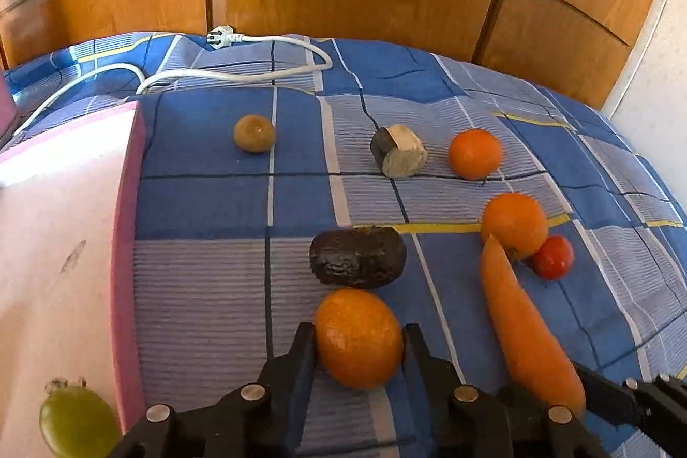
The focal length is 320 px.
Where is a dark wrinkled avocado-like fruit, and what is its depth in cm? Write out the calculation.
Position in the image: (364, 257)
Edge pixels: (309, 257), (405, 257)
Apparent size = 405 − 309 = 96 px
Real size ≈ 4.0 cm
Depth = focal length × real size / apparent size = 320 × 4.0 / 96 = 13.3 cm
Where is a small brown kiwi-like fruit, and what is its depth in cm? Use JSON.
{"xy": [255, 134], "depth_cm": 18.5}
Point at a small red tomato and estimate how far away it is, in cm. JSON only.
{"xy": [554, 260], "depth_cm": 15.9}
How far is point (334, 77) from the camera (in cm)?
26.6
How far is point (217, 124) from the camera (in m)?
0.202
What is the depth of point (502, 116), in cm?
29.5
